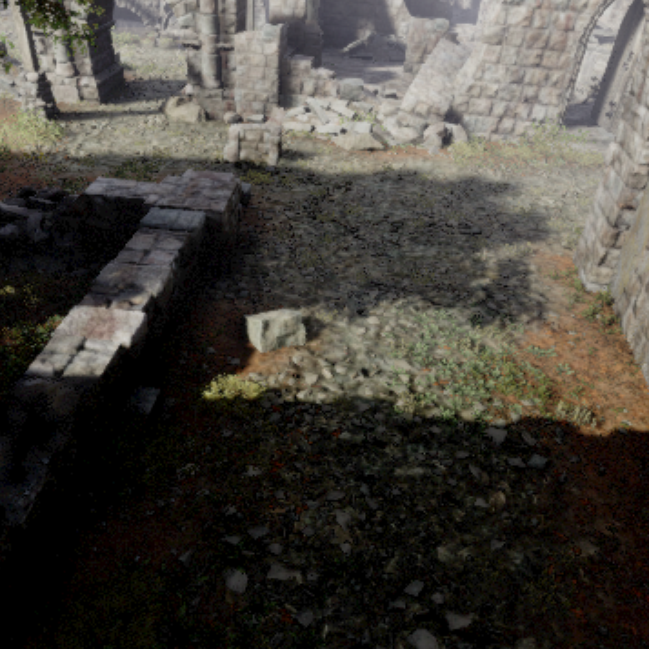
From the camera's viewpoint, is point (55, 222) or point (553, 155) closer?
point (55, 222)

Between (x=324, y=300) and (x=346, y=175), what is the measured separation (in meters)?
6.17

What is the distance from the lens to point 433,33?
20662mm

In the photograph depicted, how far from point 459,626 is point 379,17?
26188 mm

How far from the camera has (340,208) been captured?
12.7 m

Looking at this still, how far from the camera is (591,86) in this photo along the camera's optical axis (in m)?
21.0

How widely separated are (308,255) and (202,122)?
955cm

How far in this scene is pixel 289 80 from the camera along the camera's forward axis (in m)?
18.1

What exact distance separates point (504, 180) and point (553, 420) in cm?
937

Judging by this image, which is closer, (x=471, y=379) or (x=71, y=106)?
(x=471, y=379)

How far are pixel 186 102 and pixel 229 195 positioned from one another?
9.98 m

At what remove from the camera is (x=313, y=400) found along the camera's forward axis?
7.25m

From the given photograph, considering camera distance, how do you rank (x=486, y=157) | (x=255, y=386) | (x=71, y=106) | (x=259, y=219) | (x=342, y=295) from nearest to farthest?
(x=255, y=386)
(x=342, y=295)
(x=259, y=219)
(x=486, y=157)
(x=71, y=106)

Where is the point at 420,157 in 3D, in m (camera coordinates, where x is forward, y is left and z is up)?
(16.23, -2.65, 4.56)

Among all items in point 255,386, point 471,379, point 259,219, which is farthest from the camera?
point 259,219

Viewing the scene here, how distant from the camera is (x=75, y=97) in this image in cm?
1841

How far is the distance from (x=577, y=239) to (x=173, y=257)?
8.32 m

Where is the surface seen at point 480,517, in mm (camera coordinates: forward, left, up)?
(5828, -1590, -1963)

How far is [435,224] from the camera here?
40.0 feet

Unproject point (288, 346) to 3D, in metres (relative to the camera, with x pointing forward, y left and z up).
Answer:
(8.23, 0.51, -0.32)

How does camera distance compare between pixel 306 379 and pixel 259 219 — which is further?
pixel 259 219

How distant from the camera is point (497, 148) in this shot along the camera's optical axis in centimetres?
1703

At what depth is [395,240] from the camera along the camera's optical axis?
11402 millimetres
